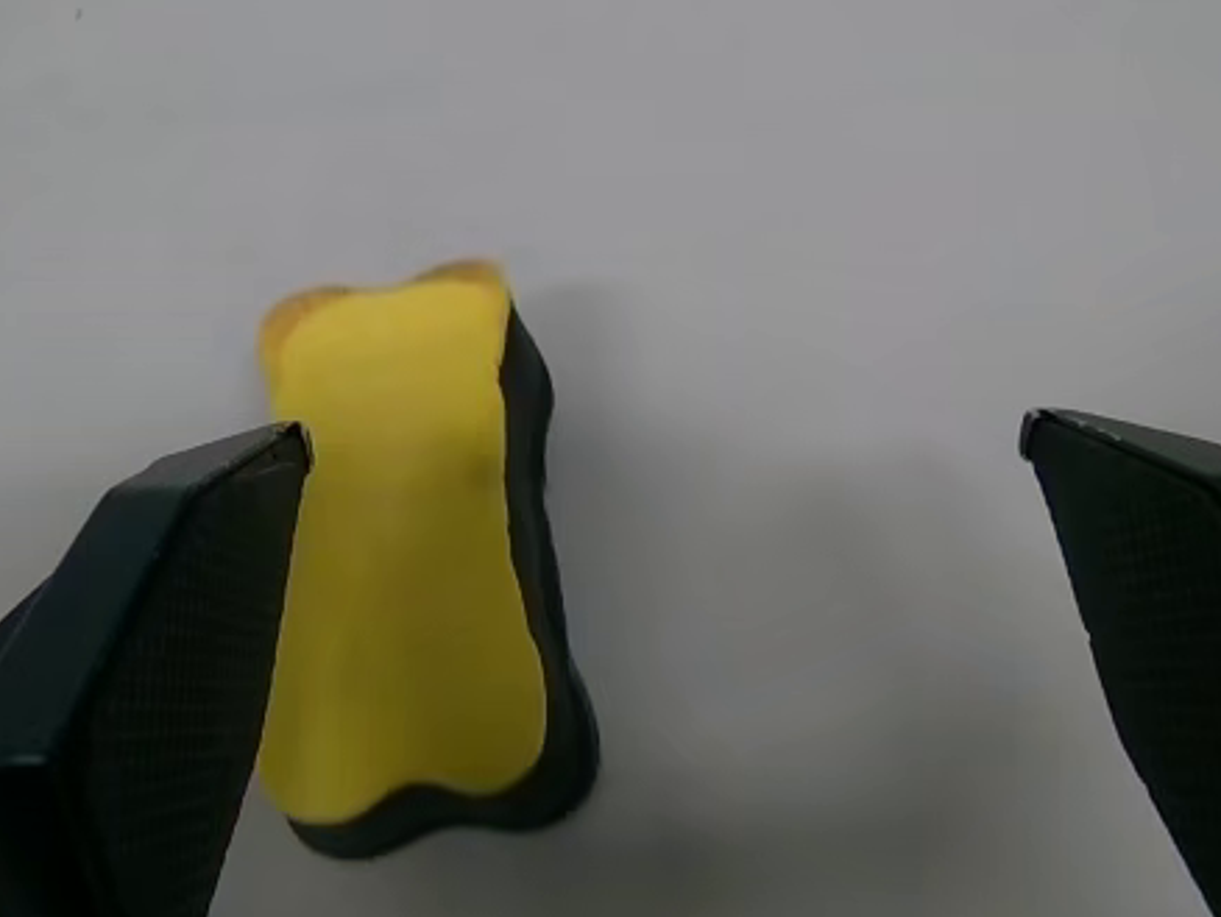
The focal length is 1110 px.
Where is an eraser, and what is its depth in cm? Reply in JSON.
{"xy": [405, 575], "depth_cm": 12.5}
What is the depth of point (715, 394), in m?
0.153
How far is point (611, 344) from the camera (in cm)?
16.0
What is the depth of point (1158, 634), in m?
0.082
